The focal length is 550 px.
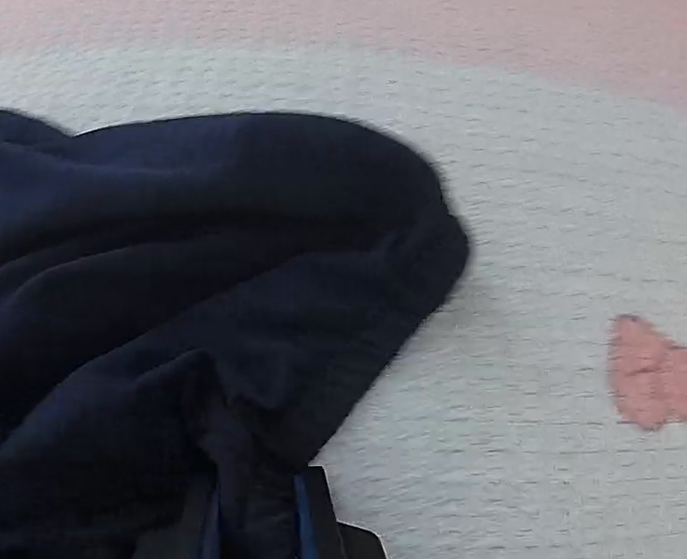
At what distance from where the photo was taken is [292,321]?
5.27 inches

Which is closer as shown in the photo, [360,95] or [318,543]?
[318,543]

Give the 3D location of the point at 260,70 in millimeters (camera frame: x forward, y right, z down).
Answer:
(191, -29, -77)

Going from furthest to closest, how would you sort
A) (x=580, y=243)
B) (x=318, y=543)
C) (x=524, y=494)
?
(x=580, y=243) → (x=524, y=494) → (x=318, y=543)

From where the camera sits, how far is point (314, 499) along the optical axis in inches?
3.98

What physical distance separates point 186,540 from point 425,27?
8.08 inches

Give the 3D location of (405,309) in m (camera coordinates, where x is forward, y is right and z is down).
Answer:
(0.141, 0.016, 0.008)

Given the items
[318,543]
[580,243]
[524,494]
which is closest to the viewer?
[318,543]

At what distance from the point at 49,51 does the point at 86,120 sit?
0.193 feet

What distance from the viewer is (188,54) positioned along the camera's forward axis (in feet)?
0.640

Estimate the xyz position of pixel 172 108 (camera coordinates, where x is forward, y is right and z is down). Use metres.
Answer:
(0.180, -0.058, -0.061)

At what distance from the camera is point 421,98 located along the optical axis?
0.613 feet

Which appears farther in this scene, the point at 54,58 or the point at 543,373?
the point at 54,58

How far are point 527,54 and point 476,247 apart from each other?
0.350 ft

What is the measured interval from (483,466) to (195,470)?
0.223ft

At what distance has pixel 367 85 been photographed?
0.189m

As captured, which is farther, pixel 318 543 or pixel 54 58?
pixel 54 58

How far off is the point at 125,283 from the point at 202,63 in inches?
4.15

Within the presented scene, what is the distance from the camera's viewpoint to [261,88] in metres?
0.186

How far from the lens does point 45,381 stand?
4.64 inches

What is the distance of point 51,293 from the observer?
12.3 cm

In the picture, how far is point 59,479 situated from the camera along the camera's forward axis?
107 millimetres

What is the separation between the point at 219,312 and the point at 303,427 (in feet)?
0.115
